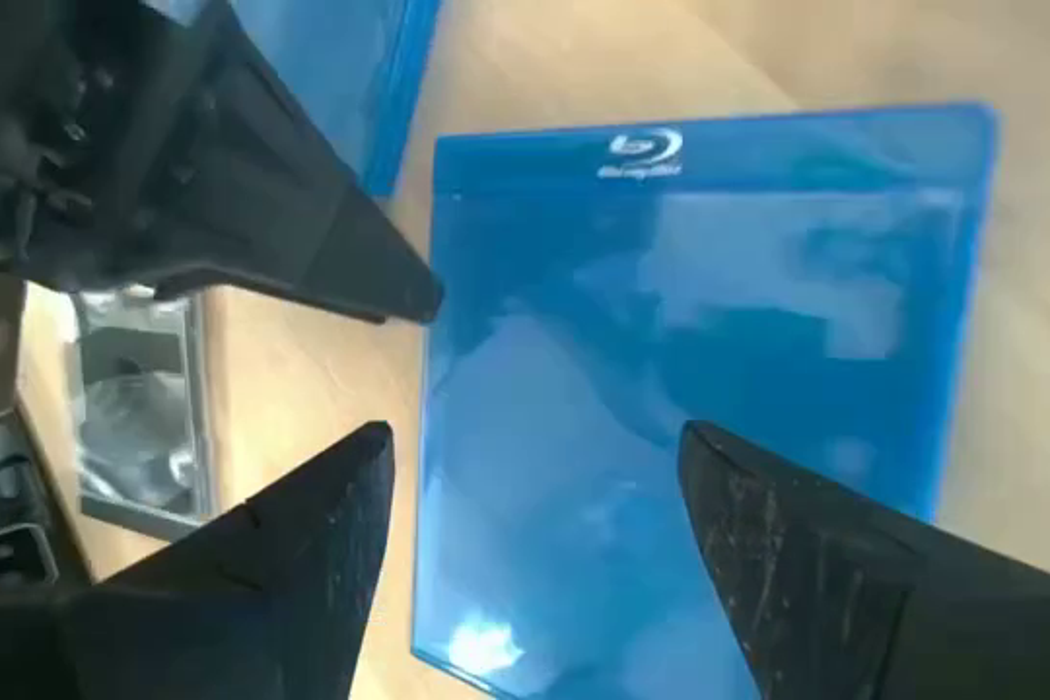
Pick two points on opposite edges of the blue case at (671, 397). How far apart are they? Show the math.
Actual span: about 14.0 cm
Edges: (426, 387), (949, 410)
Apparent span = sqrt((949 - 426)^2 + (410 - 387)^2) = 524 px
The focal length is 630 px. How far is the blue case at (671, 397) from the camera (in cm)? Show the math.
Distance = focal length * actual span / apparent span = 630 * 14.0 / 524 = 16.8 cm
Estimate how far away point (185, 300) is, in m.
0.295
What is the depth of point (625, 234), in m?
0.166
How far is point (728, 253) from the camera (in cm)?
15.2
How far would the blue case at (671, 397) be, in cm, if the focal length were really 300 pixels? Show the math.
Distance = focal length * actual span / apparent span = 300 * 14.0 / 524 = 8.0 cm
